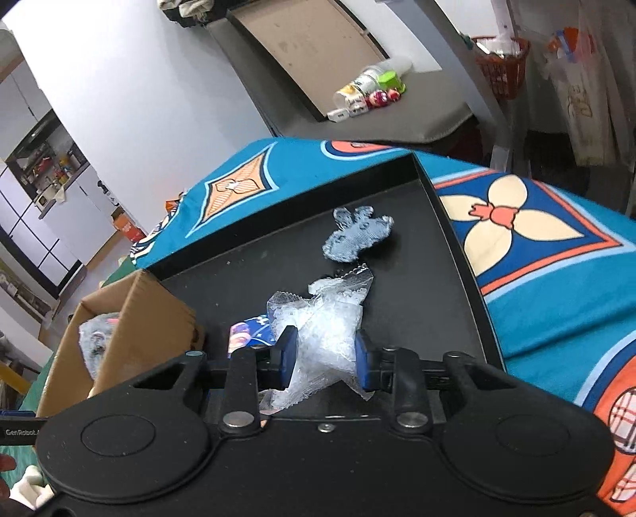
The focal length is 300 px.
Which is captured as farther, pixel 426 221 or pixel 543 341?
pixel 426 221

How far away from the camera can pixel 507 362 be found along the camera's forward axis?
15.0cm

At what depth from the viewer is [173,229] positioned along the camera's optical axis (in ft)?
1.64

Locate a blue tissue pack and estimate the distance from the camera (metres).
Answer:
[249, 332], 0.223 metres

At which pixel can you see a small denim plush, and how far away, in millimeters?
(356, 234), 244 millimeters

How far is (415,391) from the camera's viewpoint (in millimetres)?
68

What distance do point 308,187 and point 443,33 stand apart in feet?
0.88

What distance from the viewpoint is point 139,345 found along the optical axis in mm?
187

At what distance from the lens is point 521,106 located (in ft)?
1.60

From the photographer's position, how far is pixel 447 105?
0.45 meters

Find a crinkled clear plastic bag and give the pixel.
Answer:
[326,322]

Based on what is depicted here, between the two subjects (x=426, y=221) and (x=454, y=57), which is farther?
(x=454, y=57)

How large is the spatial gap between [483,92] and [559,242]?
306 mm

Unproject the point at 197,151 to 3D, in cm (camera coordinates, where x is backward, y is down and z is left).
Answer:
(-136.3, -57.3, 67.1)

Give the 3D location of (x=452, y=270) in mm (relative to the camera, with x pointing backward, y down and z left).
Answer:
(-206, 6, -93)

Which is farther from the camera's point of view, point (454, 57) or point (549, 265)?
point (454, 57)

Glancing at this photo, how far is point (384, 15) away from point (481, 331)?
0.85 meters

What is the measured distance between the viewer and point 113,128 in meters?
1.04

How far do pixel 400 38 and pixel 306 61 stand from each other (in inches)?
11.28

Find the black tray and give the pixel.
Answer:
(398, 294)

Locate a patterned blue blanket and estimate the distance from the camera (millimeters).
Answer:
(537, 246), 185 millimeters

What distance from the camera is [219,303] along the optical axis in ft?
0.98
